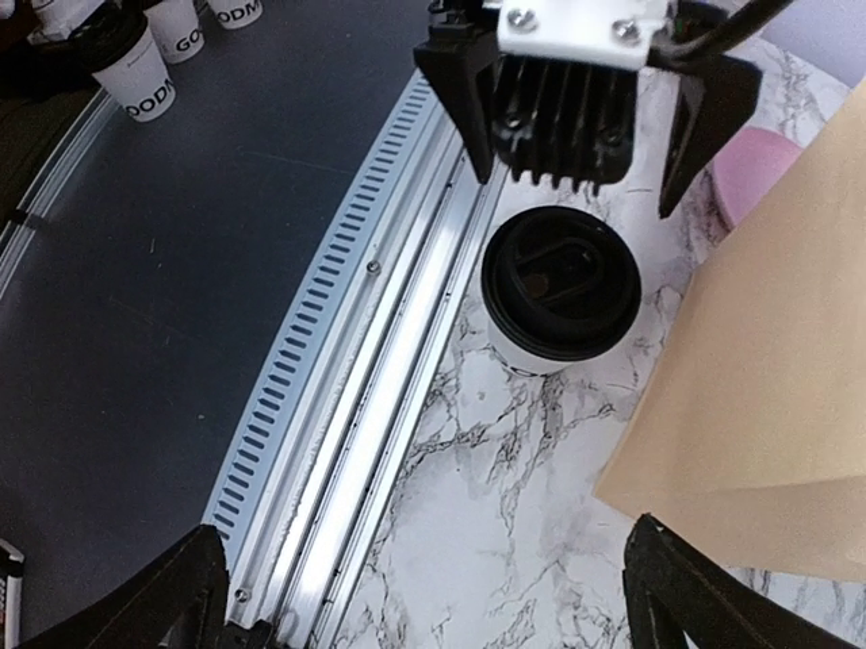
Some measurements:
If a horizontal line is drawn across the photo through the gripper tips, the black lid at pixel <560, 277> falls above it.
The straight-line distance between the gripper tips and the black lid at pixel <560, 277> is 170 millimeters.
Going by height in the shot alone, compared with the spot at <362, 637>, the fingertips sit higher.
